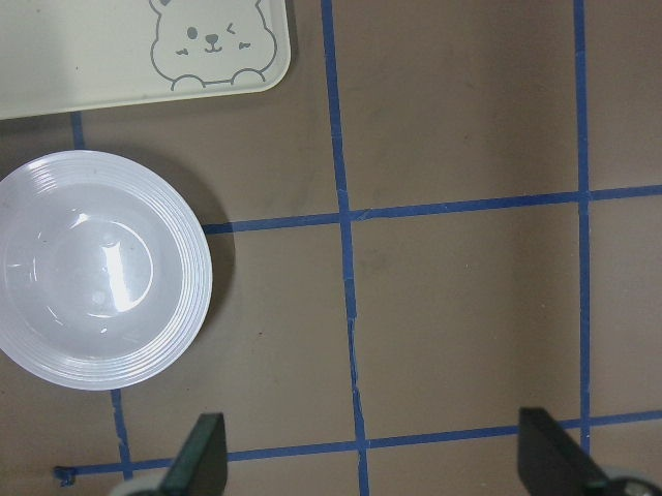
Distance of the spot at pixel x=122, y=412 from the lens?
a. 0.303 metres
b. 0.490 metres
b

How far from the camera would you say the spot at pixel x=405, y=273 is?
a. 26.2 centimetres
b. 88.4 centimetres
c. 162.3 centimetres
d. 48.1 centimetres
d

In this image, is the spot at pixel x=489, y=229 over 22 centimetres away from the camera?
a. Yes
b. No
a

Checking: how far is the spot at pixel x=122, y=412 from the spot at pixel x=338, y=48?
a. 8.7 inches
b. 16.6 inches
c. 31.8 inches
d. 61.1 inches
b

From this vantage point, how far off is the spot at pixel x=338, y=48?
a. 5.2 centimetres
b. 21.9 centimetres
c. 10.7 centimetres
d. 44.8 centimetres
d

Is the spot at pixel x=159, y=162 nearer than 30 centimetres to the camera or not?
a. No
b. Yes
a

